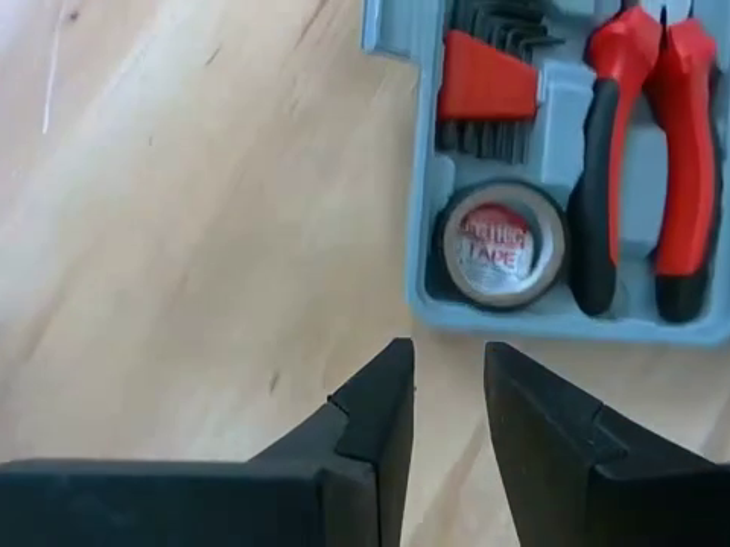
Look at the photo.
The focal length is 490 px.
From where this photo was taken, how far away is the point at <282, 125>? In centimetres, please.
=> Somewhere near 17.2 centimetres.
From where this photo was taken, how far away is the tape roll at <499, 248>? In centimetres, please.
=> Somewhere near 16.7 centimetres.
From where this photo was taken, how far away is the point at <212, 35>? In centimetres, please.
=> Somewhere near 17.0 centimetres.
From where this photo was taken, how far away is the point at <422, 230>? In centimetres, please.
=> Somewhere near 15.5 centimetres.
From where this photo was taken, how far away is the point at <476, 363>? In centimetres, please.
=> Somewhere near 17.8 centimetres.
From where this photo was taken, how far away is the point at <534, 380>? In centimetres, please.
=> Somewhere near 8.3 centimetres.
